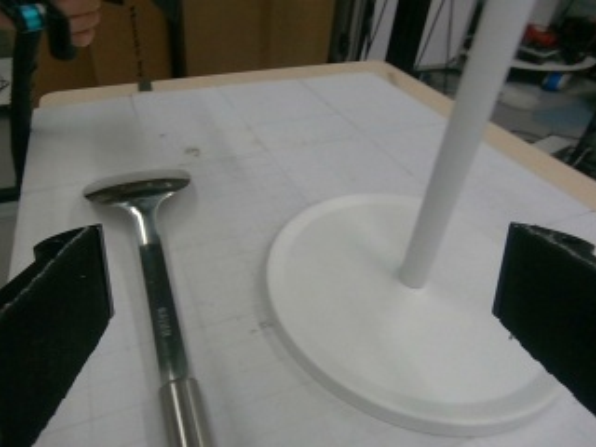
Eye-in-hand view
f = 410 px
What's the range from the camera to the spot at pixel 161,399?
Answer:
About 21.2 centimetres
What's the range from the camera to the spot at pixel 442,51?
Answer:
About 248.5 centimetres
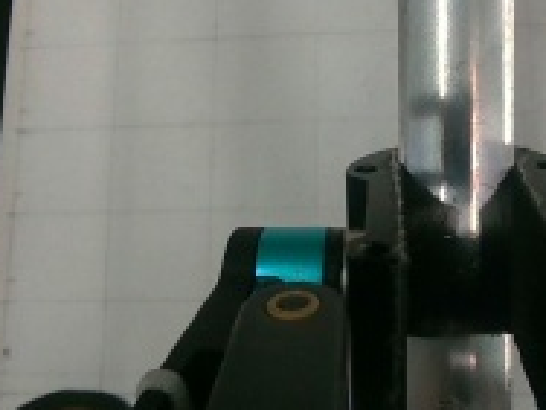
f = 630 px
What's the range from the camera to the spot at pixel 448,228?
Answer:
About 9.0 centimetres
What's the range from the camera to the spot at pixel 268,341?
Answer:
About 6.5 centimetres
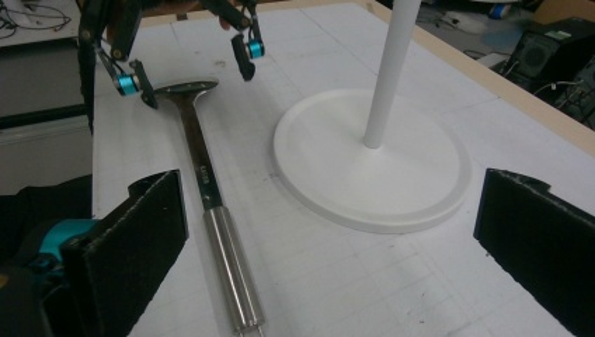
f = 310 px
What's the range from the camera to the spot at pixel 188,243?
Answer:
About 24.8 centimetres
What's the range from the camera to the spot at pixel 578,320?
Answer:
About 6.3 centimetres
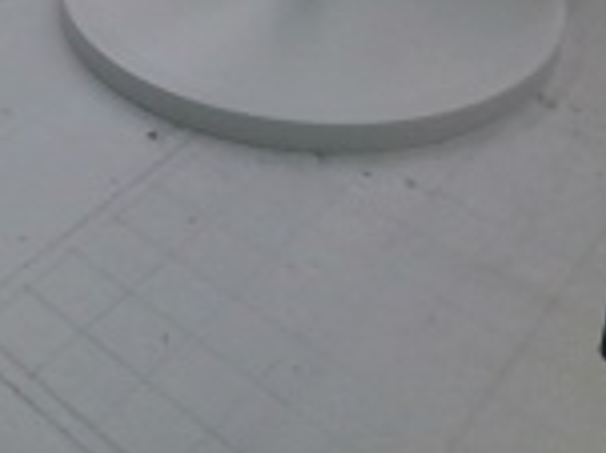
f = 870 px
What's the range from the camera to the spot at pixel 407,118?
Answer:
About 31.4 centimetres
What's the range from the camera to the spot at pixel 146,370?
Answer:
About 24.2 centimetres
